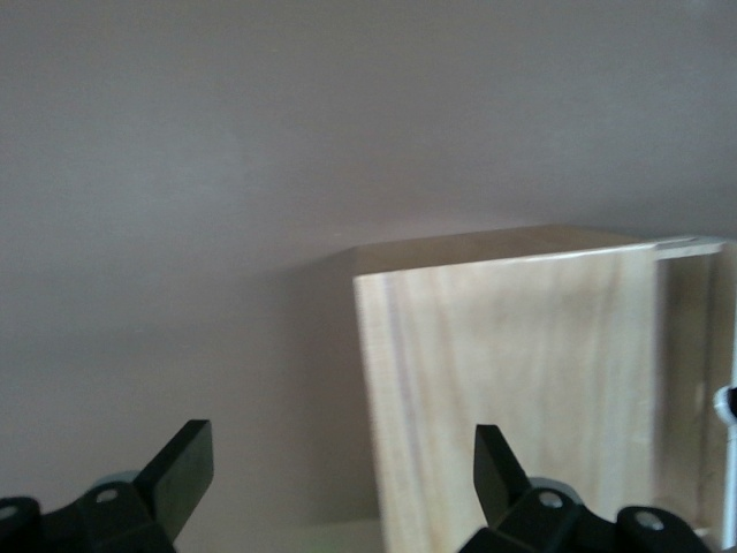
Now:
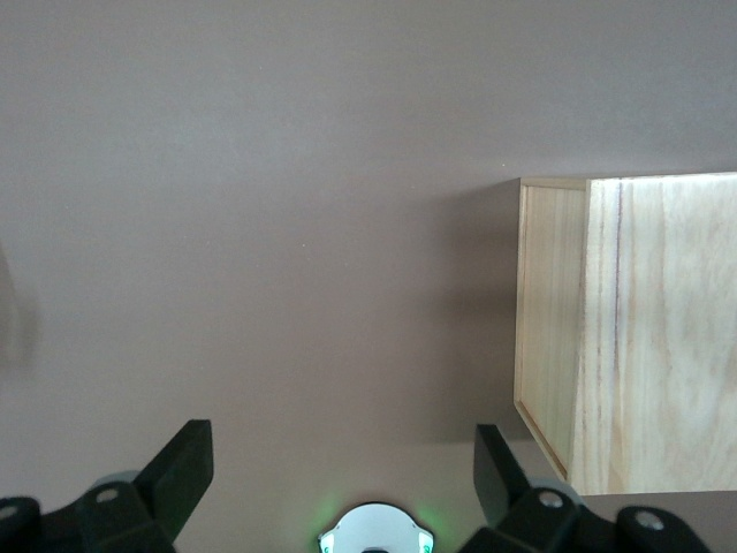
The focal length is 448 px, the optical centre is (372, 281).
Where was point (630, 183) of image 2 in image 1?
[401, 277]
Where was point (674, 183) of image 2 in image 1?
[447, 274]
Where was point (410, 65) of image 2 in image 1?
[227, 139]
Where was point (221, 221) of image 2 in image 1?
[48, 311]
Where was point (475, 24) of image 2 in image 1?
[289, 94]
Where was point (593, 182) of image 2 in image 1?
[359, 279]
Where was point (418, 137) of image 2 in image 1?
[245, 212]
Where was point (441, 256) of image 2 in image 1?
[285, 332]
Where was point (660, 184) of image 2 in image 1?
[433, 277]
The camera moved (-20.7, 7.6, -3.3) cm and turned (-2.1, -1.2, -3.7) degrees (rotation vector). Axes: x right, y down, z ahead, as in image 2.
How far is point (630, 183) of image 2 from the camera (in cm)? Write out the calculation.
In image 1: (401, 277)
Lens distortion: small
With the camera's turn undone = (401, 277) rotated by (2.1, 1.2, 3.7) degrees = (411, 263)
Shift in x = 411 - 630 = -219 px
Pixels from centre = 411 - 372 = 39 px
Depth = (focal length * move right - pixels from centre * move ahead) / shift = (448 * (-20.7) - 39 * (-3.3)) / (-219) = (-9273.6 - (-128.7)) / (-219) = -9144.9 / (-219) = 41.8 cm
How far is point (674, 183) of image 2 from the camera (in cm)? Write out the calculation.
In image 1: (447, 274)
Lens distortion: small
With the camera's turn undone = (447, 274) rotated by (2.1, 1.2, 3.7) degrees = (458, 263)
Shift in x = 458 - 674 = -216 px
Pixels from centre = 458 - 372 = 86 px
Depth = (focal length * move right - pixels from centre * move ahead) / shift = (448 * (-20.7) - 86 * (-3.3)) / (-216) = (-9273.6 - (-283.8)) / (-216) = -8989.8 / (-216) = 41.6 cm
